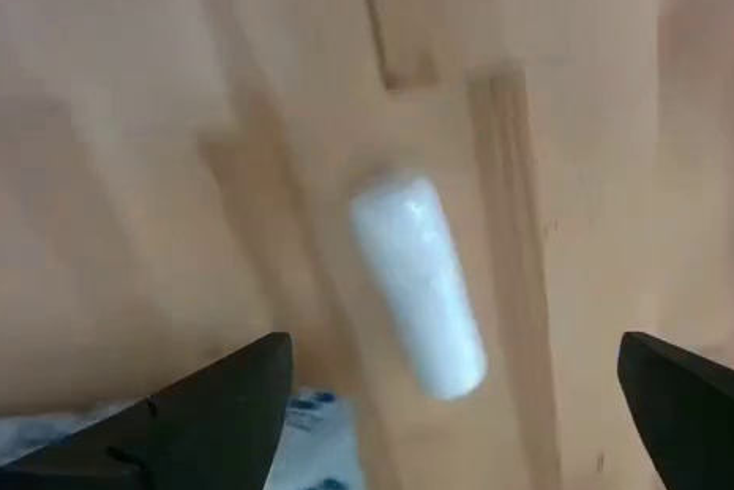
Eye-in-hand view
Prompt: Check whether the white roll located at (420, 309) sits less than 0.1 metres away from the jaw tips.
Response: yes

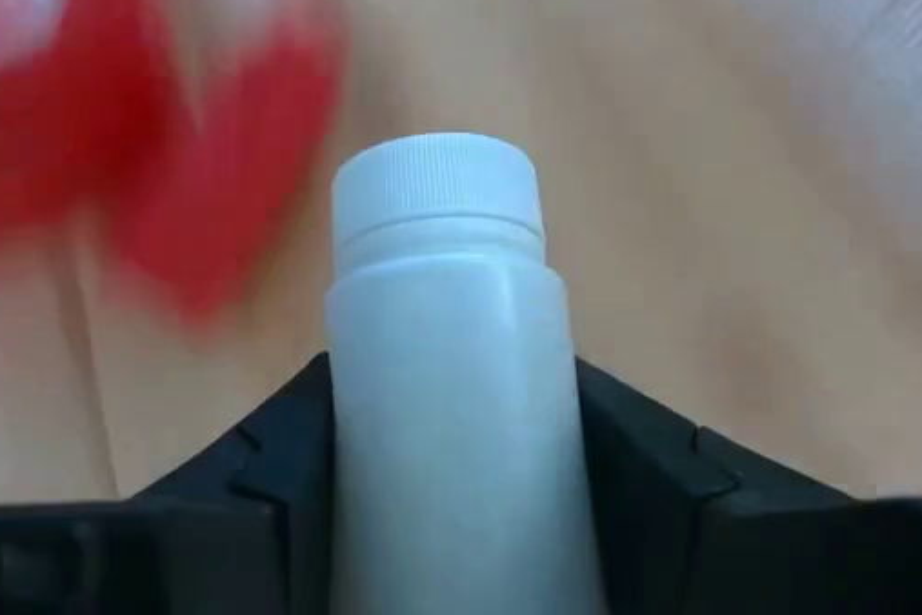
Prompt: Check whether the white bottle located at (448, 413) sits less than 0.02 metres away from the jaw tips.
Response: no

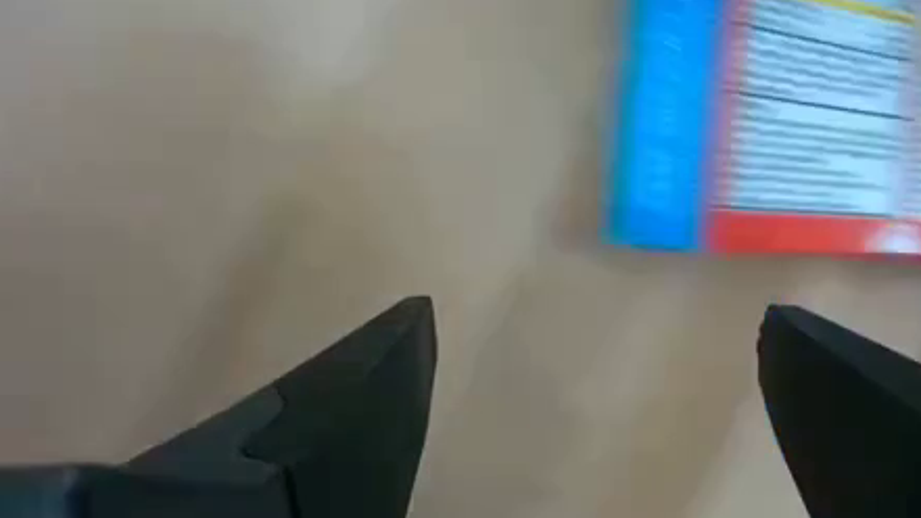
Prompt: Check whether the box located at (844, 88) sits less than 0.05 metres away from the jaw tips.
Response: no

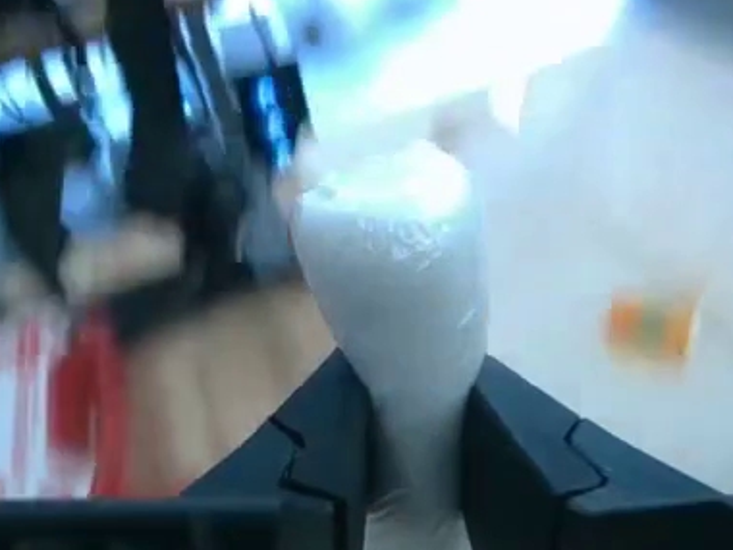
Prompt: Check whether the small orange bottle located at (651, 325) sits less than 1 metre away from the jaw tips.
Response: yes

